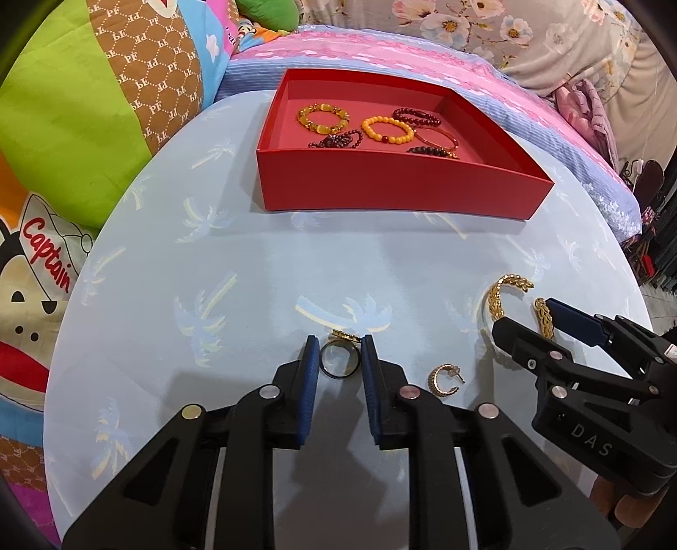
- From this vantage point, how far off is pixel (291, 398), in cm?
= 7.7
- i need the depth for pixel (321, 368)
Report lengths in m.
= 0.122
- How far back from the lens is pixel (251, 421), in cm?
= 6.1
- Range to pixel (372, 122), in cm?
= 26.5
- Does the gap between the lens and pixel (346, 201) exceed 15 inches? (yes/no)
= no
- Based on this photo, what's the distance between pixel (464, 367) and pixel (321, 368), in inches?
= 3.1
